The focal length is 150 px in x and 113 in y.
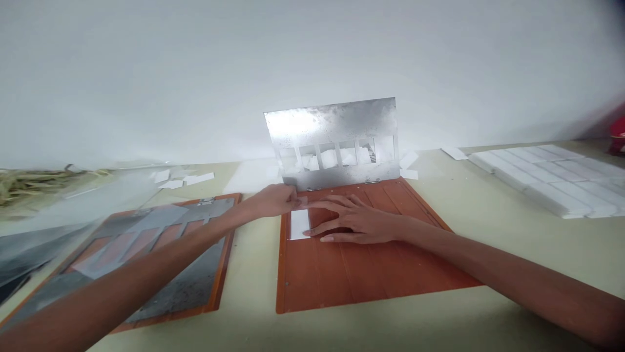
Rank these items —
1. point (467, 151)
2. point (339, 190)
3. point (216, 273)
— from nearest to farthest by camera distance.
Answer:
point (216, 273) < point (339, 190) < point (467, 151)

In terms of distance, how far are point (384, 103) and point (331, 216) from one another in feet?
1.116

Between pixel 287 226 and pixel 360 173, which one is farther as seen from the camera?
pixel 360 173

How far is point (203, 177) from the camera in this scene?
0.492 metres

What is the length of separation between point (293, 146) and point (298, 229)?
23.4cm

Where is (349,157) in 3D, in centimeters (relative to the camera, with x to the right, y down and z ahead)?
(7.8, -5.8, 39.2)

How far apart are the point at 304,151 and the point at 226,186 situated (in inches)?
9.92

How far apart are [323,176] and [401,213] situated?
0.197 meters

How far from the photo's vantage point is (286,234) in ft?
0.964

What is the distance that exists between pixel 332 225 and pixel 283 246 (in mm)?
102

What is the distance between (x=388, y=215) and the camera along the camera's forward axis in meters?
0.261

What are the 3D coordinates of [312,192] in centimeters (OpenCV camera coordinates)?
(-1.4, 5.8, 37.7)

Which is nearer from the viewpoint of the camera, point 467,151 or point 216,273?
point 216,273

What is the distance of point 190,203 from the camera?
0.380 metres

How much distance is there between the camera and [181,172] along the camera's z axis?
0.521 m

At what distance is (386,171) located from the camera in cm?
37.8

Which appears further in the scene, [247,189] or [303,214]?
[247,189]

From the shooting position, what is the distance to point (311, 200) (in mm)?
362

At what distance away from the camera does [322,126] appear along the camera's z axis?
33.8cm

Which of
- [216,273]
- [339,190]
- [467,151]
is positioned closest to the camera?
[216,273]

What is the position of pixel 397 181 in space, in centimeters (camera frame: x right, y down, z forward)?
(19.8, 2.5, 38.4)

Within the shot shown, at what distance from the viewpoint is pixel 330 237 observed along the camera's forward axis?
258 mm

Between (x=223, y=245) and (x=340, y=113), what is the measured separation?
0.419 metres
